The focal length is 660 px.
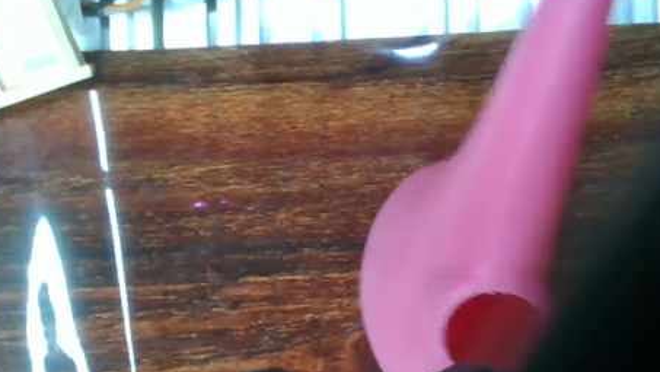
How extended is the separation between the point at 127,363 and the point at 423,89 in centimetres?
30.0

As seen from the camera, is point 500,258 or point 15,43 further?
point 15,43

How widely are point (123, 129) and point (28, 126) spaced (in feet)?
0.228

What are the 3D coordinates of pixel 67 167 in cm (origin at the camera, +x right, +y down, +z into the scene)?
(-19.4, -1.4, 50.8)

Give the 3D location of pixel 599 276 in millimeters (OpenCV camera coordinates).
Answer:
(202, 68, 481)

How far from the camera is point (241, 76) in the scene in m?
0.503

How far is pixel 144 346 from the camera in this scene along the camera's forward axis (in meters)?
0.500

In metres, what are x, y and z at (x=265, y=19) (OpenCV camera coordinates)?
(-0.048, -0.126, 0.504)

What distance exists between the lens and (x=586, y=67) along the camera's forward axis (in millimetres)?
220

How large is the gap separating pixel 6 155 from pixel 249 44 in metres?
0.198

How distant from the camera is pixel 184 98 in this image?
50.5 cm

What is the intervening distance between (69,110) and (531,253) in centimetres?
38.8

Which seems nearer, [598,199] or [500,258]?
[500,258]

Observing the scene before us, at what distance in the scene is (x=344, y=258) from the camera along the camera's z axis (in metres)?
0.492

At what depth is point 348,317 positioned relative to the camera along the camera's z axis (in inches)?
19.33

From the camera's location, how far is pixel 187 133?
504 mm

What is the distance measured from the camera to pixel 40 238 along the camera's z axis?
1.665 feet

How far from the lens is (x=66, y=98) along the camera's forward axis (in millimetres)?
510

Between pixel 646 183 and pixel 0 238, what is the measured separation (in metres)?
0.483

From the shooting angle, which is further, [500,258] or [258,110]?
[258,110]

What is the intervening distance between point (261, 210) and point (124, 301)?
0.121 m
